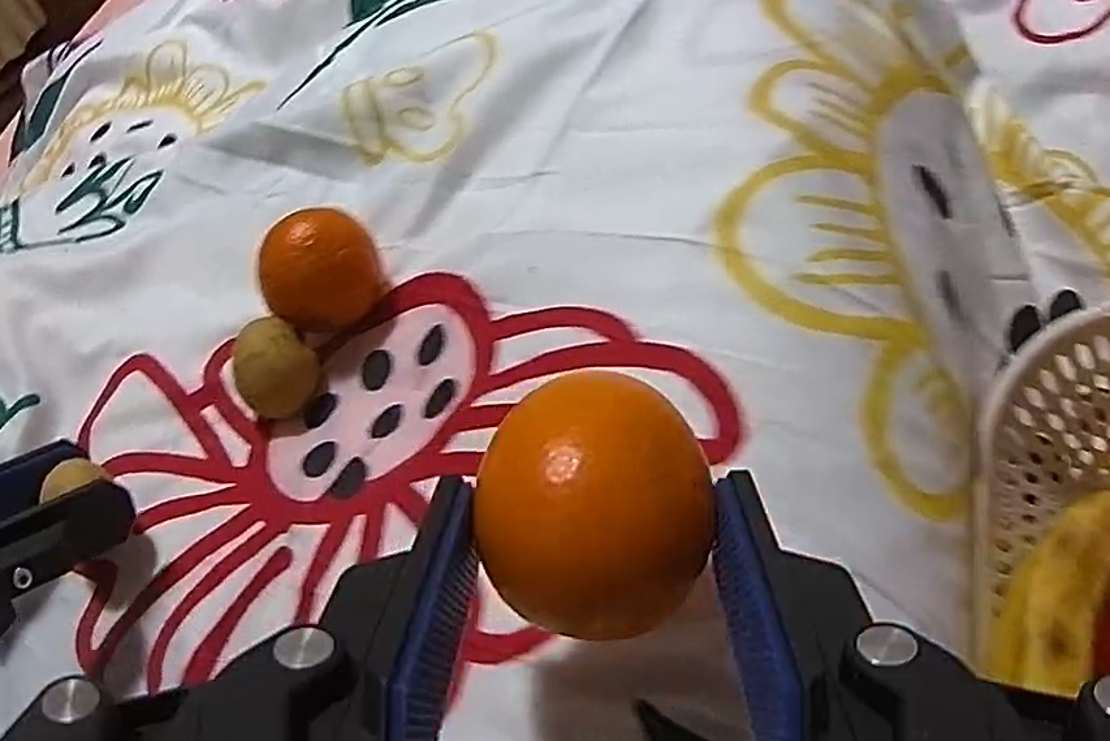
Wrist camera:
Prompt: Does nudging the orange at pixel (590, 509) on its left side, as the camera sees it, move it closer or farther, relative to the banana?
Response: closer

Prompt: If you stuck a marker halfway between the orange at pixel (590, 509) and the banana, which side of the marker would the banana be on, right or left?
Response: right

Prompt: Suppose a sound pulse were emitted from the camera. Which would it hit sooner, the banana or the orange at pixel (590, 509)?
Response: the orange

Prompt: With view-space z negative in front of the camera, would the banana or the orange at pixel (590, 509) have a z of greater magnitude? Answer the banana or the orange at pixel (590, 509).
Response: the banana

